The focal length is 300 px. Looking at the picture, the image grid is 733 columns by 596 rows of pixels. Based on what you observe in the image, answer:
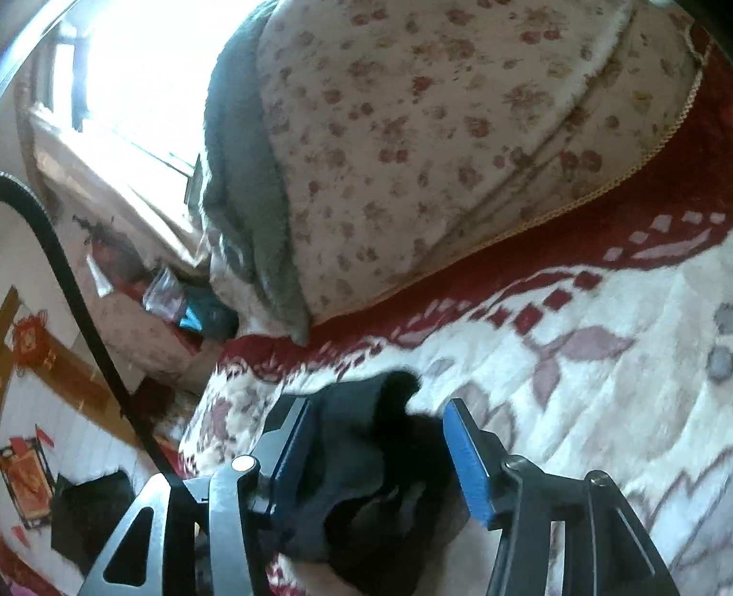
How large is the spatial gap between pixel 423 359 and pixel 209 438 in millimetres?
657

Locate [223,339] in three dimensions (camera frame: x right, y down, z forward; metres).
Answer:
(-0.668, 0.179, 1.264)

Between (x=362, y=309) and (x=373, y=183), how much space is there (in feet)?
0.725

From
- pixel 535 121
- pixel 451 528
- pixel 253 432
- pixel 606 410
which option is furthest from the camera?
pixel 253 432

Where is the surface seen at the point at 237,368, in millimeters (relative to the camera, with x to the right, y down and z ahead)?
(-357, 186, 745)

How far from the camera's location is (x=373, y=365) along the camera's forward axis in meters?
0.355

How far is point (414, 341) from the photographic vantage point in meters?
0.320

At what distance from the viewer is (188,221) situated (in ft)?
3.530

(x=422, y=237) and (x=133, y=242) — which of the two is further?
(x=133, y=242)

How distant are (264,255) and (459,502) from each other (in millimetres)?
574

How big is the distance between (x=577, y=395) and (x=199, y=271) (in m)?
1.245

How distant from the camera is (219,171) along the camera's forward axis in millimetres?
561

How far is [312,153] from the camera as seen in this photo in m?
0.453

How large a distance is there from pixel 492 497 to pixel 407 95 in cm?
40.9

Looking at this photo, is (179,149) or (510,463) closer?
(510,463)

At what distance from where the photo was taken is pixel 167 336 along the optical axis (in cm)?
143.2

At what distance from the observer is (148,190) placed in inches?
38.93

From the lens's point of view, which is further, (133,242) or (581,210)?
(133,242)

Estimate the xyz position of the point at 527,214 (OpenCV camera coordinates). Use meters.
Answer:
(0.176, -0.096, 0.285)

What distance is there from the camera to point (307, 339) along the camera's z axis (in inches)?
24.92

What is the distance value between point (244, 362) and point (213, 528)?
0.772m

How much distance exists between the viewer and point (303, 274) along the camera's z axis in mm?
590

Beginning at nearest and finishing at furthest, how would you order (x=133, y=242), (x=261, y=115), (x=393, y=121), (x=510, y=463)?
(x=510, y=463) → (x=393, y=121) → (x=261, y=115) → (x=133, y=242)
